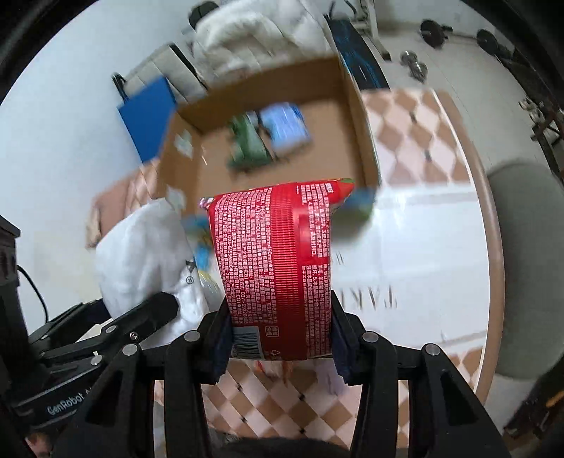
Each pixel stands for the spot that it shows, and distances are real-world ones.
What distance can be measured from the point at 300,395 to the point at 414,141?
453mm

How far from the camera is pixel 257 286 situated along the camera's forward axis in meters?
0.09

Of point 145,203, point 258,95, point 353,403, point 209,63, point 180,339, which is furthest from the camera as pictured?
point 209,63

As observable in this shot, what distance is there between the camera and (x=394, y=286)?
26.8cm

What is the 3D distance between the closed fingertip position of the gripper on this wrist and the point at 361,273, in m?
0.20

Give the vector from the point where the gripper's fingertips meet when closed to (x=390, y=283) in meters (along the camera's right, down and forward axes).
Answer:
(0.151, 0.025, 0.142)

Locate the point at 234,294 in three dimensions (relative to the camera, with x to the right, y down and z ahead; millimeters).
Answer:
(-20, 24, 90)

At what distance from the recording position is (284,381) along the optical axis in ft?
0.97

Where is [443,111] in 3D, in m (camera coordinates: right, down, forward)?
(0.302, -0.237, 0.264)

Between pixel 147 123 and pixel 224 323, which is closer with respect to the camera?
pixel 224 323

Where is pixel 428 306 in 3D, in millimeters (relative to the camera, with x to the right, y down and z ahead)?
(207, 95, 244)

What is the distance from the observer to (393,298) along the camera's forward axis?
266 millimetres

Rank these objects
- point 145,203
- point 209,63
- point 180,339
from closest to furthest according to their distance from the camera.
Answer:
point 180,339 → point 145,203 → point 209,63

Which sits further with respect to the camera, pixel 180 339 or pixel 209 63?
pixel 209 63

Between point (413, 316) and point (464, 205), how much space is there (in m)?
0.19

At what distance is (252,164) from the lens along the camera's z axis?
0.35m

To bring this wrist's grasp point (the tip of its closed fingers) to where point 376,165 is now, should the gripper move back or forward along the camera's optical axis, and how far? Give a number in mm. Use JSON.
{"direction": "forward", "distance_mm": 65}

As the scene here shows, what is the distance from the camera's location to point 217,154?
400 millimetres

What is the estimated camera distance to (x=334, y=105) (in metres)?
0.33

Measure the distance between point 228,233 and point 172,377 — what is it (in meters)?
0.06

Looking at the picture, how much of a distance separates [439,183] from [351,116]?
0.579ft

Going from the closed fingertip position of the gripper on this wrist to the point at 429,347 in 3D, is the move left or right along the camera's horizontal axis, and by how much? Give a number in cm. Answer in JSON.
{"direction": "right", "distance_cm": 5.4}

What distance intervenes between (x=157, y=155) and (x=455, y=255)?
111.5 centimetres

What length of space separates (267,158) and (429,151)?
0.27 meters

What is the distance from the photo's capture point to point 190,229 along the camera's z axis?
0.33 m

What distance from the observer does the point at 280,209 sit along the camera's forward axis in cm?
8.5

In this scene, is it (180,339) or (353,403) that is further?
(353,403)
